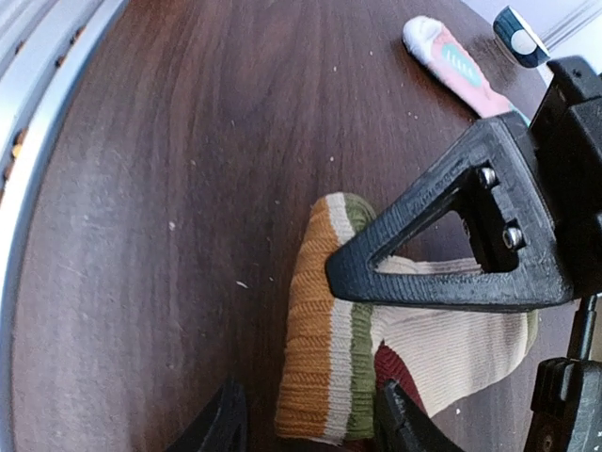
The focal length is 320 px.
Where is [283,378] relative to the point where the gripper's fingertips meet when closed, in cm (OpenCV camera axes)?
(-0.9, -0.1, 1.0)

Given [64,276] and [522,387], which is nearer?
[64,276]

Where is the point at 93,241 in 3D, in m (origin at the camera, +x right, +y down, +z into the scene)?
(-0.075, 0.006, 0.095)

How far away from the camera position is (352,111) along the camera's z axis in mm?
173

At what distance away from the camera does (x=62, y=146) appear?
0.099 m

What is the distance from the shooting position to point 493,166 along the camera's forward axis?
89 millimetres

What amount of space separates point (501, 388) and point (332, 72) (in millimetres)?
224

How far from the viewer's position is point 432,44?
0.764 ft

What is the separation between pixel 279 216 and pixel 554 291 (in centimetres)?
10.4

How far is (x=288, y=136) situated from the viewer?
0.147 meters

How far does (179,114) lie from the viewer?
126 mm

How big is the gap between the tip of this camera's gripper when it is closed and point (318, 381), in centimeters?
0.5

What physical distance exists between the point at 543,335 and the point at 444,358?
0.441 ft

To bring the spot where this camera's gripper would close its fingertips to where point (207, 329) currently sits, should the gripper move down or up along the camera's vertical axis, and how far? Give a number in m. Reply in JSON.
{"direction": "up", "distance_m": 0.018}

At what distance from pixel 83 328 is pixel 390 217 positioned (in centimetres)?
11.1

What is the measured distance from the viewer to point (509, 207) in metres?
0.084

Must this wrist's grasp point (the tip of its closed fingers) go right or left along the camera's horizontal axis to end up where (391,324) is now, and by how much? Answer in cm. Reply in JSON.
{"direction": "right", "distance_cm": 3.6}

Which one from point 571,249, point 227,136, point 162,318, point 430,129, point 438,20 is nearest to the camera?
point 571,249

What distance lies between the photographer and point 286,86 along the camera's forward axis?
15.8 cm

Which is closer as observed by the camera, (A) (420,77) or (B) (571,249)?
(B) (571,249)

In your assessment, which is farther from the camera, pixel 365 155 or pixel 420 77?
pixel 420 77

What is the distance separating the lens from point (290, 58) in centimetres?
16.8

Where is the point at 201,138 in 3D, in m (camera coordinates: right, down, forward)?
(-0.044, -0.036, 0.127)

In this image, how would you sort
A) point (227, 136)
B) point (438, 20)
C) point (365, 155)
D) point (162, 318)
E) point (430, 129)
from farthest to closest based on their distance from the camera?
point (438, 20)
point (430, 129)
point (365, 155)
point (227, 136)
point (162, 318)

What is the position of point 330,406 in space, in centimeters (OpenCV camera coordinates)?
(0.8, 5.7, 8.8)

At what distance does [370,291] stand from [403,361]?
50 mm
